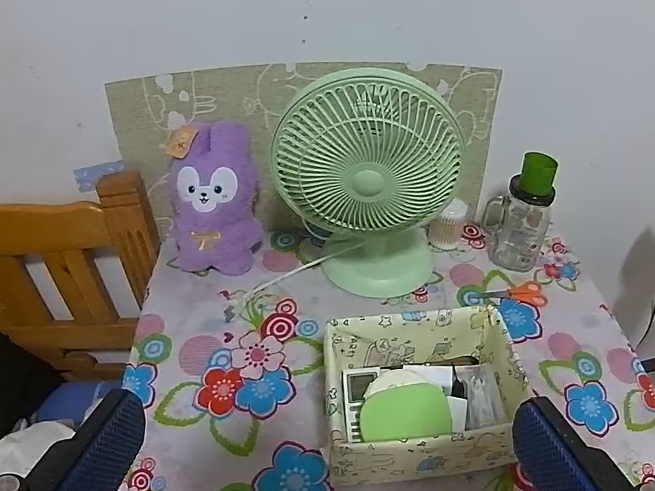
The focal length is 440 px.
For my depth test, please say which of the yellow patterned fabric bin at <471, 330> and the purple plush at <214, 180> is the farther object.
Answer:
The purple plush is farther.
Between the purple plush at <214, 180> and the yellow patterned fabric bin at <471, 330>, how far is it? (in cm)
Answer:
Approximately 39.8 cm.
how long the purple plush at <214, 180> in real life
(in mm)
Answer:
It comes to about 224 mm.
